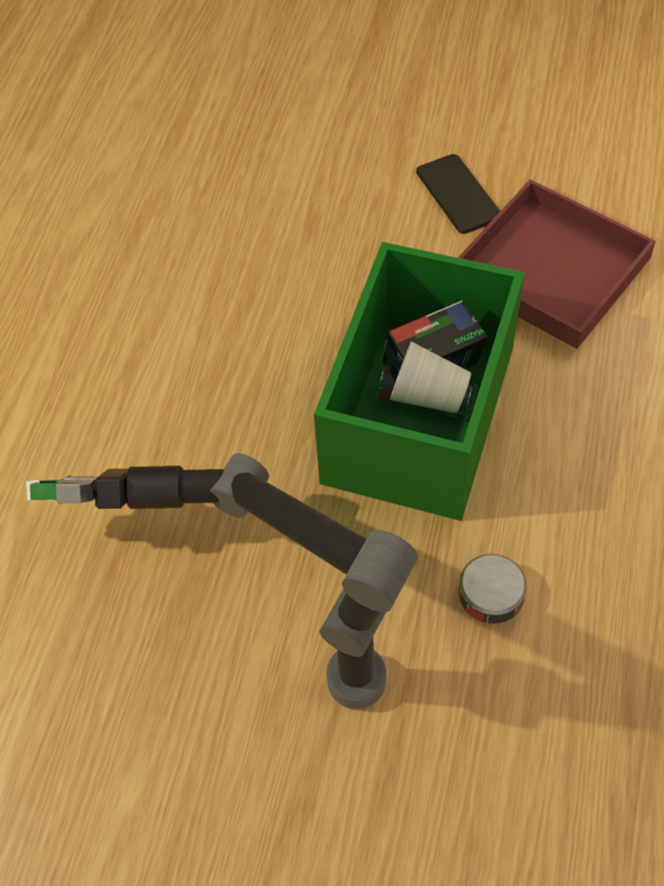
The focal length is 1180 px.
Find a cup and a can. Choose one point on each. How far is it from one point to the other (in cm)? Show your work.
Cup: at (430, 381), depth: about 150.0 cm
Can: at (492, 588), depth: about 148.9 cm
Gap across the image: about 27.3 cm
Depth gap = 150.0 - 148.9 = 1.1 cm
Total distance = sqrt(gap across the image^2 + depth gap^2) = sqrt(27.3^2 + 1.1^2) = 27.3 cm
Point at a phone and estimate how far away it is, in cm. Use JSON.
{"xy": [457, 193], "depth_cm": 189.7}
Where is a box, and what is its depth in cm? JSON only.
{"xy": [438, 337], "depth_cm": 159.6}
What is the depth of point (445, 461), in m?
1.473
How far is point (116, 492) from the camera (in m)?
1.452
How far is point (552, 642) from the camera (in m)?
1.485
